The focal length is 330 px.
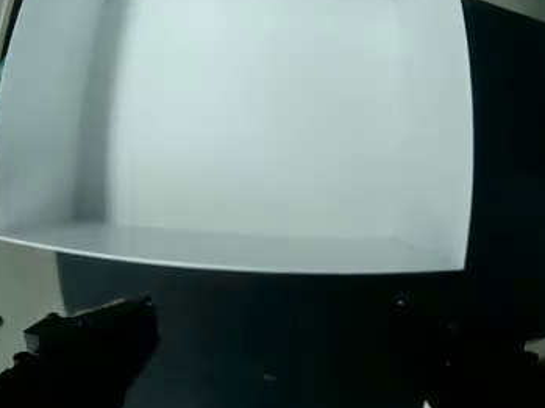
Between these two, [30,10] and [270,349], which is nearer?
[30,10]

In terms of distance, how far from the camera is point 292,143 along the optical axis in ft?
1.12

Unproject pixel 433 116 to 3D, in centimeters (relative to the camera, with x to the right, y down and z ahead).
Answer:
(14.1, -7.5, 25.9)

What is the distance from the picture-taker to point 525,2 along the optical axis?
40.40 inches

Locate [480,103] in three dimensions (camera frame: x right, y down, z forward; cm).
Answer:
(26.0, -12.2, 34.1)

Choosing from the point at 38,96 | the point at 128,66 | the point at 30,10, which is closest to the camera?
the point at 30,10

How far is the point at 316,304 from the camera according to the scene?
1.159 ft

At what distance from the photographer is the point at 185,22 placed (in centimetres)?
32.9

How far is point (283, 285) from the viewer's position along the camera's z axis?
0.35 m

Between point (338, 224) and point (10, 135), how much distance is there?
33.5 cm

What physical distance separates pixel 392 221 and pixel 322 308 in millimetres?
124

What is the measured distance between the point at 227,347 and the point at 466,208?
29.1cm

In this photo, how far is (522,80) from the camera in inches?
13.35

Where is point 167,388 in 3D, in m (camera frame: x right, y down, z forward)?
(-0.132, 0.237, 0.360)

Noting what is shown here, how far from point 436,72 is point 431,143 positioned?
63 mm

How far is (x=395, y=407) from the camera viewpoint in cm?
36.6

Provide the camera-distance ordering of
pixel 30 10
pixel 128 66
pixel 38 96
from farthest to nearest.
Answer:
pixel 128 66 → pixel 38 96 → pixel 30 10

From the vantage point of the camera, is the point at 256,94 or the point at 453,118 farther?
the point at 256,94

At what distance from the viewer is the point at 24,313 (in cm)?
65.1

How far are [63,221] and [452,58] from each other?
41.4cm

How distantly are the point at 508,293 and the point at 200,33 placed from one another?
515 millimetres

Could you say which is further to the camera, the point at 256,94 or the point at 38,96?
the point at 256,94

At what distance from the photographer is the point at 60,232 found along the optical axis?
0.26 metres
